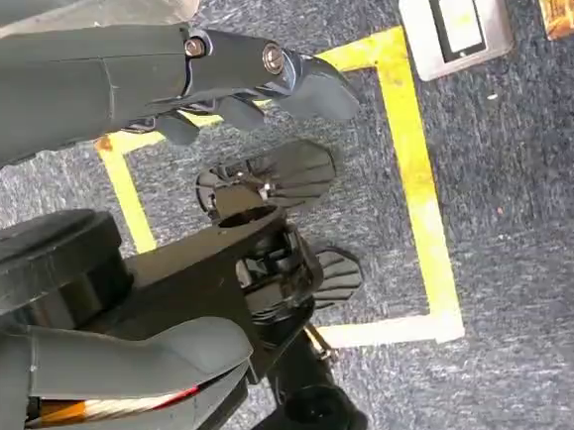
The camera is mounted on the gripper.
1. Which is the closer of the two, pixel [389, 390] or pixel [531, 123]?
pixel [531, 123]
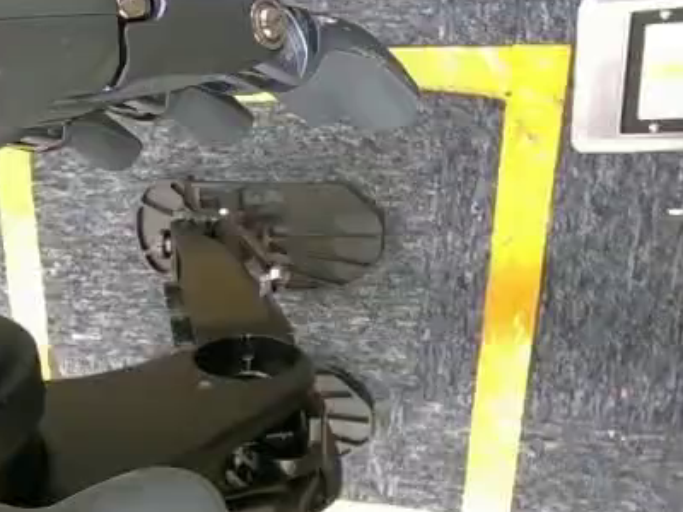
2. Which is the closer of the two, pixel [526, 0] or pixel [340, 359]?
pixel [526, 0]
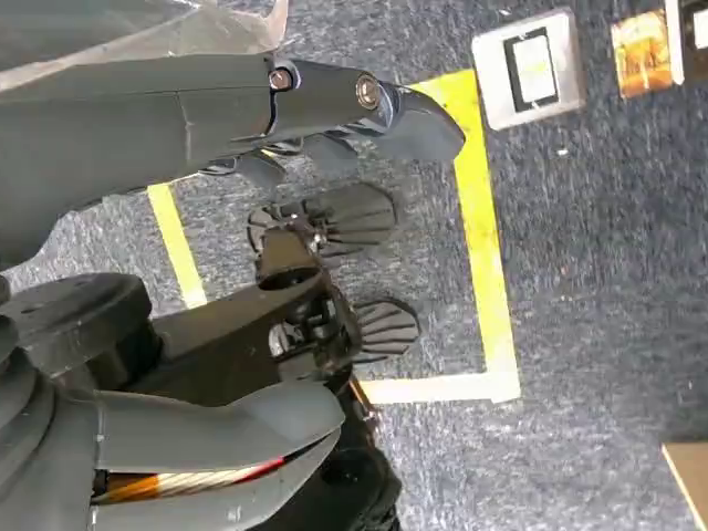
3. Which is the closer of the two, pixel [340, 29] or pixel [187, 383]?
pixel [187, 383]
